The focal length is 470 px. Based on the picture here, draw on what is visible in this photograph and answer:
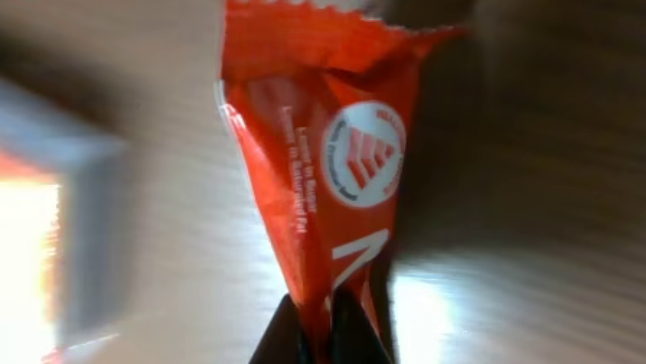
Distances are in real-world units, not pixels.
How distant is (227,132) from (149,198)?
33 mm

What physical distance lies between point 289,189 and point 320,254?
0.012 m

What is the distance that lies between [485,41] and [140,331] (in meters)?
0.130

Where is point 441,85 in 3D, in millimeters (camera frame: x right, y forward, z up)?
(22, 85, 18)

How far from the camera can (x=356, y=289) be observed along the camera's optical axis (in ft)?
0.276

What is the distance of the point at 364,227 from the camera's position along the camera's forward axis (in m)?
0.081

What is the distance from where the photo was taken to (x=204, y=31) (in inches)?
3.84

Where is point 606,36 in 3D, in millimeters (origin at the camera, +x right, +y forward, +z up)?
(45, 74, 23)

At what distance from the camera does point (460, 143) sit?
0.290ft

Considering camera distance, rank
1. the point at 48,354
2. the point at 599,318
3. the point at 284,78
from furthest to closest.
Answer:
the point at 48,354
the point at 599,318
the point at 284,78

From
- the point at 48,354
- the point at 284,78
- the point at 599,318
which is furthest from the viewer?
the point at 48,354

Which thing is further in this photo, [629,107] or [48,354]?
[48,354]

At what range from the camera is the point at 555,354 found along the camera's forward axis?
9.9 cm

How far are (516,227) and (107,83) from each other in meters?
0.098

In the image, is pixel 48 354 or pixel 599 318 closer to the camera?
pixel 599 318

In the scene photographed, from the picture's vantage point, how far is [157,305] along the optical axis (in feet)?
0.455

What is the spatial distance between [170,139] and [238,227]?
27 mm

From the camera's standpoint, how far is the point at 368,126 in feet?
0.250

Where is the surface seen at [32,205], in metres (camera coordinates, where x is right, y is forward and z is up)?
(-0.062, 0.099, -0.005)

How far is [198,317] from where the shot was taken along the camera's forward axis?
0.134m

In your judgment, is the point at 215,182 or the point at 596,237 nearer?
the point at 596,237

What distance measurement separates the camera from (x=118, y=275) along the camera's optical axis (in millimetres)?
140

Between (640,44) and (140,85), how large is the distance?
100mm
